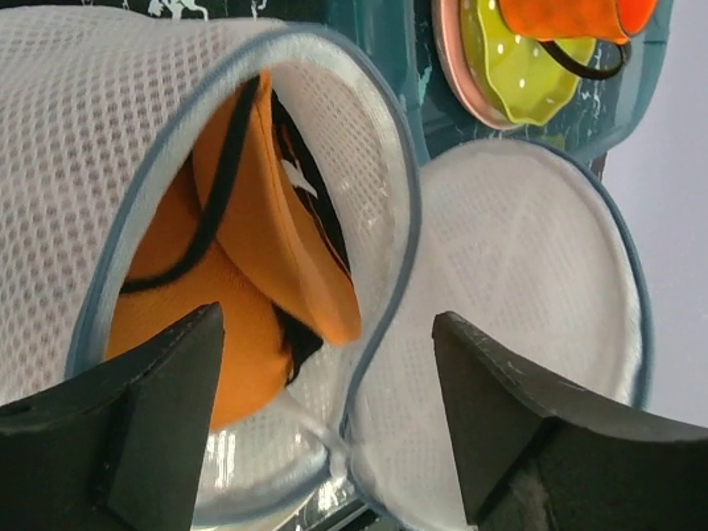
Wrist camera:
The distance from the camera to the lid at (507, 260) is 18 cm.
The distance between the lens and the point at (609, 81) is 48 cm.
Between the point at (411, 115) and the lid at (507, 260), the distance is 10 cm.
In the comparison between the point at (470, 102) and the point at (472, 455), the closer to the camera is the point at (472, 455).
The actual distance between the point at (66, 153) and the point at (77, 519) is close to 9 cm.
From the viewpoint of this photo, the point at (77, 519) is 6 cm away.
